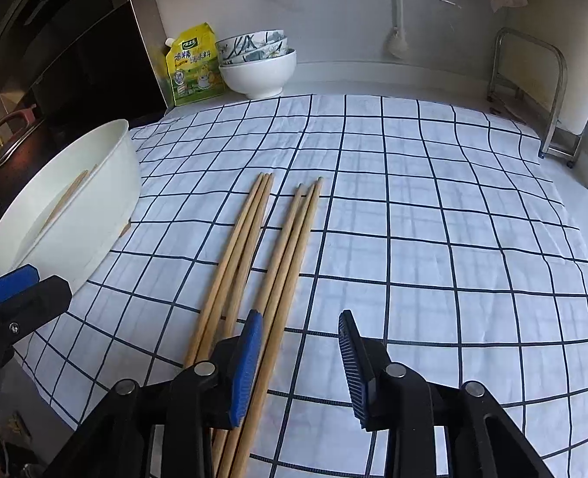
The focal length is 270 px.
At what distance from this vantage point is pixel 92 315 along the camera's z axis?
17.6 centimetres

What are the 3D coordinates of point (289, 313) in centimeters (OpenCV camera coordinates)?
(-0.3, 4.6, 15.9)

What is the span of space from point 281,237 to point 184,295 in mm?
82

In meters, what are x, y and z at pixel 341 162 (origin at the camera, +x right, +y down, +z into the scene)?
(0.047, -0.076, 0.255)

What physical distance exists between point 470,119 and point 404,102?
8.9cm

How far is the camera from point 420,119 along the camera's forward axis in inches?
11.14

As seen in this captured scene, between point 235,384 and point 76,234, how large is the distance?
0.647ft

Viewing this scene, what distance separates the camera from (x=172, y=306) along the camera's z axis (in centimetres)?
17.1

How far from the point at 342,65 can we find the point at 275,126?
241 millimetres

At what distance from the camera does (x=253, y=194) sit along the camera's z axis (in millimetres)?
233

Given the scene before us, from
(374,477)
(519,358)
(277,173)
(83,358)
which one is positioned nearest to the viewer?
(374,477)

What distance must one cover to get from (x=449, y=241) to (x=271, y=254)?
0.438 feet

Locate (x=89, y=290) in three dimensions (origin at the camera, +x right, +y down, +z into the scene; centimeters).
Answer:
(-19.4, 4.5, 19.5)

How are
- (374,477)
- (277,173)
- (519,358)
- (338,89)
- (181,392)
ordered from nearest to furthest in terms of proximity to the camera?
(181,392) < (374,477) < (519,358) < (277,173) < (338,89)

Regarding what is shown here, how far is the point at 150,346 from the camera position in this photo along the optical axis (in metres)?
0.15

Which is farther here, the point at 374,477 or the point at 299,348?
the point at 299,348

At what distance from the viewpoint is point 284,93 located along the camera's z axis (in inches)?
16.86

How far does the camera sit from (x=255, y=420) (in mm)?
115

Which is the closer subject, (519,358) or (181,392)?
(181,392)

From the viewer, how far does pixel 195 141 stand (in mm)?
340

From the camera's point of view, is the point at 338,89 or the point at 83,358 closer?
the point at 83,358

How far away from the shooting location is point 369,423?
0.203ft

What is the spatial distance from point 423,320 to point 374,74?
18.48 inches
